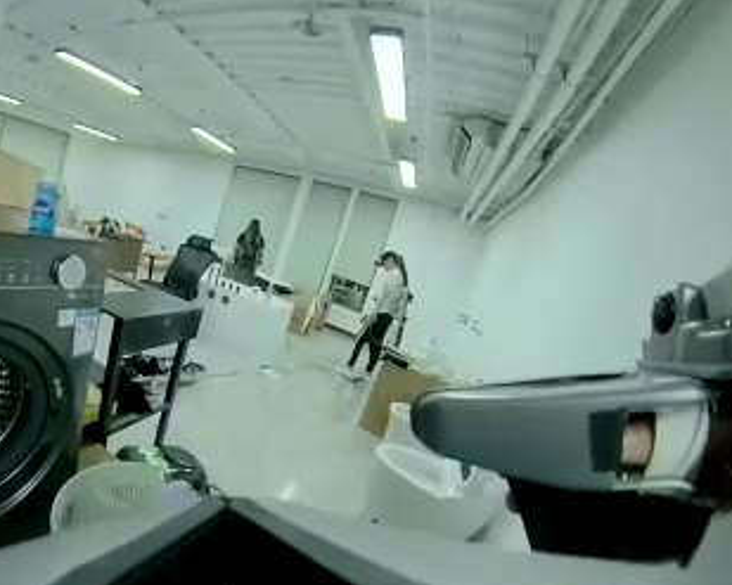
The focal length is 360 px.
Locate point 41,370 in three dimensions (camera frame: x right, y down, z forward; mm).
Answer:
(-587, 144, 464)

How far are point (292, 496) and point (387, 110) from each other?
8.985 ft

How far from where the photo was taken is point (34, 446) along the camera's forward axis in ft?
1.553

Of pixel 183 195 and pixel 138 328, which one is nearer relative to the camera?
pixel 138 328

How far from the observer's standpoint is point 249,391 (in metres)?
2.625

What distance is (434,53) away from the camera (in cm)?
233.1

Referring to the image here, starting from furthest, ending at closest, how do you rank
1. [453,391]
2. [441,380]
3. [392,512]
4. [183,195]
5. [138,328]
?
1. [183,195]
2. [441,380]
3. [392,512]
4. [138,328]
5. [453,391]

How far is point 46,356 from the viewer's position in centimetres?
46.9

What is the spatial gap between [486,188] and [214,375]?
336.1cm

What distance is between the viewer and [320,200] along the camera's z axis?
5.096 metres

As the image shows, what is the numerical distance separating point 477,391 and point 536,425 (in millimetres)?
25

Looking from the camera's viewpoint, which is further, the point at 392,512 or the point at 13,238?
the point at 392,512

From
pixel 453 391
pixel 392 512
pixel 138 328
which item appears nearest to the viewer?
pixel 453 391

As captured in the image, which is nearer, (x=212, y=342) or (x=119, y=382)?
(x=119, y=382)

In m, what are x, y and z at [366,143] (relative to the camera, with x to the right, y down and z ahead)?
(0.070, -1.791, 4.333)

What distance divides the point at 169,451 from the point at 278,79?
3402 mm

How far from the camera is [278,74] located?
3.116m

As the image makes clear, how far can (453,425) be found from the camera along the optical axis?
5.01 inches

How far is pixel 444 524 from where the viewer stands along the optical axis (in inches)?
60.86

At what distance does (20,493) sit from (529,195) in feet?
13.770

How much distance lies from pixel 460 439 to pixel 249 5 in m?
2.976

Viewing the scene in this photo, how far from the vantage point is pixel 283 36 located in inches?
97.29

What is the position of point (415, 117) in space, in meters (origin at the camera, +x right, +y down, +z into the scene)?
(0.535, -1.628, 3.387)
